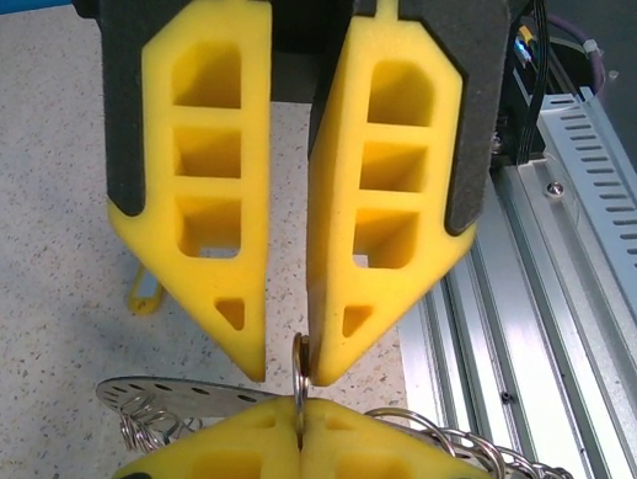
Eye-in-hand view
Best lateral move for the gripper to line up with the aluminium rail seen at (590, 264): right.
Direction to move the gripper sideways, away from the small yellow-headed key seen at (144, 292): right.
